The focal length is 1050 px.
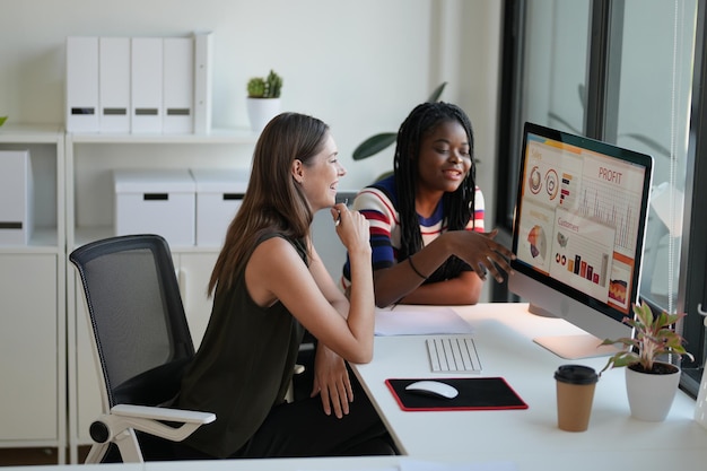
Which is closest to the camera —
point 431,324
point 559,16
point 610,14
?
point 431,324

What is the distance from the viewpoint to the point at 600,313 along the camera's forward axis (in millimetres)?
2217

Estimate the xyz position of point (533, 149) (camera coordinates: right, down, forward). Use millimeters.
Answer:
(421, -201, 2447)

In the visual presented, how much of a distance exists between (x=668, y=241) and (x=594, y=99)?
0.60m

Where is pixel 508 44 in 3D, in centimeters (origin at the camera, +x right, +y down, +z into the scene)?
(60, -74, 404)

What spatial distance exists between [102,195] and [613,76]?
196 cm

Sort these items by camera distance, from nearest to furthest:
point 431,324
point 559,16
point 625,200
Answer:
point 625,200
point 431,324
point 559,16

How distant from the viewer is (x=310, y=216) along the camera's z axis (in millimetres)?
2389

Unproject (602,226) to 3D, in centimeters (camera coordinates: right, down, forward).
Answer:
(52, -2, 219)

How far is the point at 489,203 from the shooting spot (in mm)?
4148

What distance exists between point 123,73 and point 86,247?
1419mm

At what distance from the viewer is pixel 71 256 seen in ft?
7.61

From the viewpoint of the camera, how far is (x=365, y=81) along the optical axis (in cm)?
408

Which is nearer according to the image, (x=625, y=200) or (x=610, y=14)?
(x=625, y=200)

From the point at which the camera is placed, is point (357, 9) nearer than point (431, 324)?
No

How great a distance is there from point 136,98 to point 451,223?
1357 mm

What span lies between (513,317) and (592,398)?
0.80 meters

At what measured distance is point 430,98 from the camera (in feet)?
12.7

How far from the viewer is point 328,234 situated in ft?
10.3

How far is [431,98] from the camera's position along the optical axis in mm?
3855

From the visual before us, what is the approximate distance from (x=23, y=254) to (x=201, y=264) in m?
0.61

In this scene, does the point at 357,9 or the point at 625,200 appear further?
the point at 357,9

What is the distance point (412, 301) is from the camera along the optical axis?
2807 millimetres
